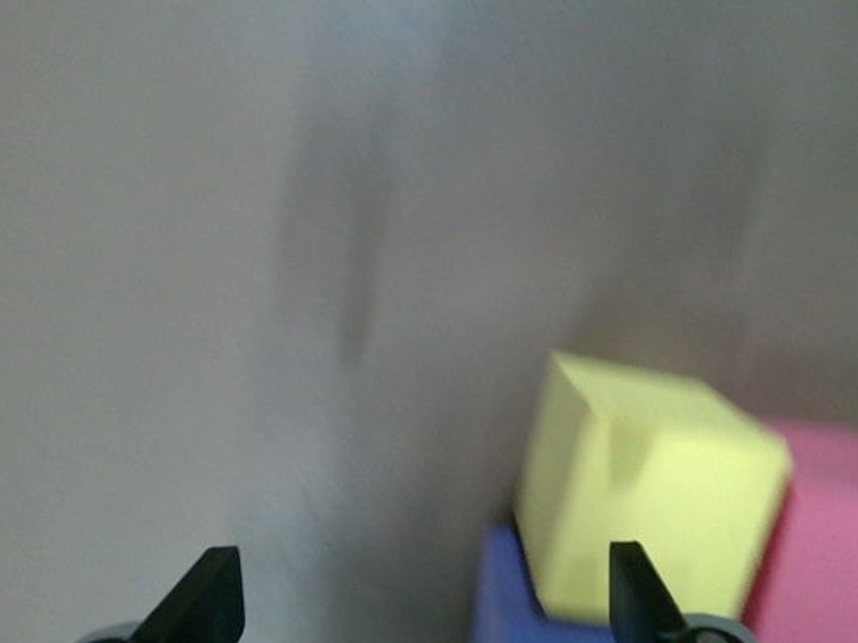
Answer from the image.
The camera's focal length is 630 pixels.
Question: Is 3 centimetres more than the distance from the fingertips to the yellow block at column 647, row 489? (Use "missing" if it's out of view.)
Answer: no

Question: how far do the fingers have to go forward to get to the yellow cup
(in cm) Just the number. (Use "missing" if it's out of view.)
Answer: missing

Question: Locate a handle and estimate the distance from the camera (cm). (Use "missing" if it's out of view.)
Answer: missing

